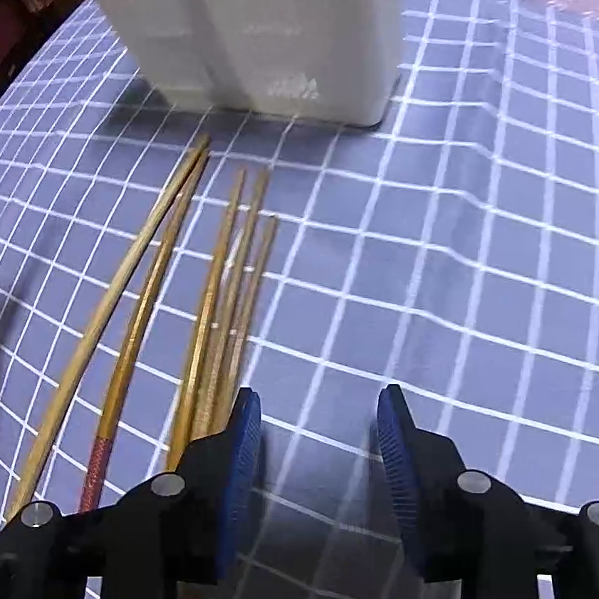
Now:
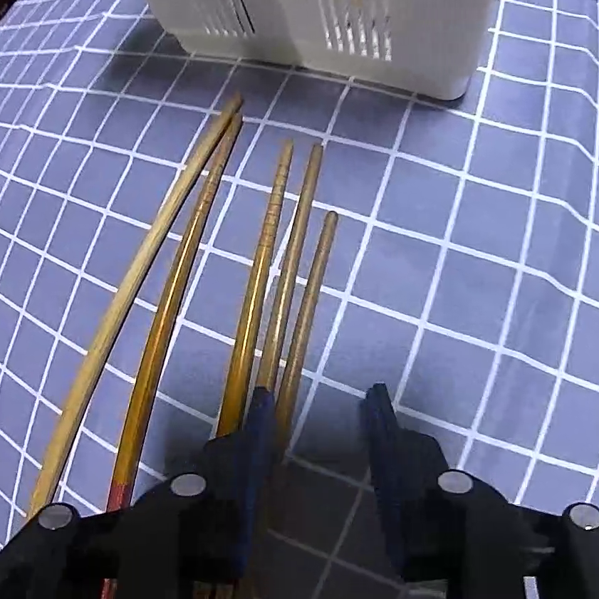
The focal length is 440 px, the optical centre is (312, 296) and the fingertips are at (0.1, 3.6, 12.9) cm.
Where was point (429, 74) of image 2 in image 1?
[346, 106]
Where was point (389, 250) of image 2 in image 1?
[318, 241]
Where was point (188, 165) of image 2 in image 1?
[167, 190]
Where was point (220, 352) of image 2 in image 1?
[186, 329]
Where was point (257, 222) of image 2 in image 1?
[217, 229]
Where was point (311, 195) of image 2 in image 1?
[259, 206]
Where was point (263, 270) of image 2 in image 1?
[220, 263]
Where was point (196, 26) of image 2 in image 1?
[175, 83]
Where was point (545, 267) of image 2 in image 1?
[446, 243]
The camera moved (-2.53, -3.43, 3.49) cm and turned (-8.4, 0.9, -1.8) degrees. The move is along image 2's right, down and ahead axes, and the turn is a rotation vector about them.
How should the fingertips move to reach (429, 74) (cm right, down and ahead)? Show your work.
Same point in image 1: (346, 106)
Lens distortion: too large to triangulate
Depth: about 14.1 cm
Right of the camera: about 4.2 cm
Down from the camera: about -8.1 cm
From the fingertips = (right, down, depth) - fingertips = (4.2, -8.1, 14.1) - (0.1, 3.6, 12.9) = (4.1, -11.7, 1.2) cm
If I closed now, would that point be between the fingertips? no
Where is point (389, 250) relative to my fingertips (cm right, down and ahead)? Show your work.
Same point in image 1: (318, 241)
Lens distortion: small
With the camera's turn undone = (318, 241) rotated by (8.4, -0.9, 1.8) degrees = (314, 174)
Parallax in y = 174 - 250 = -76 px
Pixels from centre = 174 - 296 = -122 px
Depth = (focal length * move down - pixels from centre * move ahead) / parallax = (440 * (-3.43) - (-122) * 3.49) / (-76) = (-1509.2 - (-425.78)) / (-76) = -1083.42 / (-76) = 14.3 cm
Right of the camera = (x - centre x) * depth / focal length = (389 - 312) * 14.3 / 440 = 2.5 cm
Down from the camera = (y - centre y) * depth / focal length = (250 - 296) * 14.3 / 440 = -1.5 cm
From the fingertips = (right, down, depth) - fingertips = (2.5, -1.5, 14.3) - (0.1, 3.6, 12.9) = (2.4, -5.1, 1.4) cm
If I closed now, would that point be between the fingertips? no
